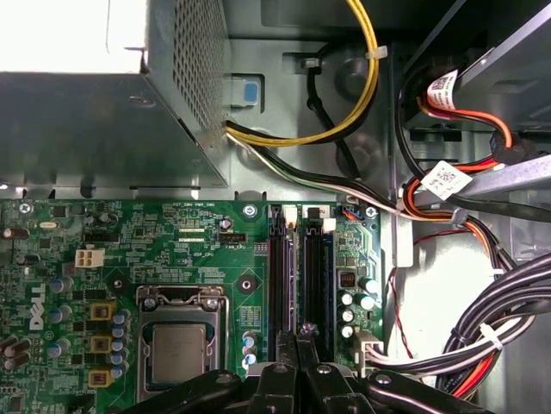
Tell me the distance from the viewpoint to the power supply seen at (86, 129). Measure in metres. Round it.
0.10
How much distance separates the camera from the processor socket seen at (176, 354)? Measure in metres. Round it.
0.19
What's the camera depth reading for the spot at (226, 247)? Measure in metres. Round it.
0.20
